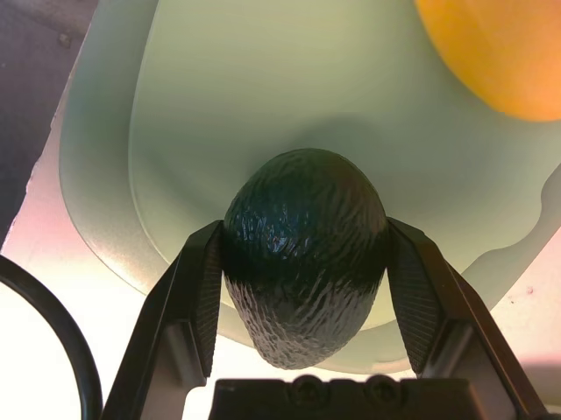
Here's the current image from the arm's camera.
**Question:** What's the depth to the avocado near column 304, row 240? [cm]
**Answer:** 9.8

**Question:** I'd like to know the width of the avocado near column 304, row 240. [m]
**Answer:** 0.058

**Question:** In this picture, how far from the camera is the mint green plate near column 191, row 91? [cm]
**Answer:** 14.1

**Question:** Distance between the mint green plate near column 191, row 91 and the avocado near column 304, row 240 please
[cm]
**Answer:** 8.4

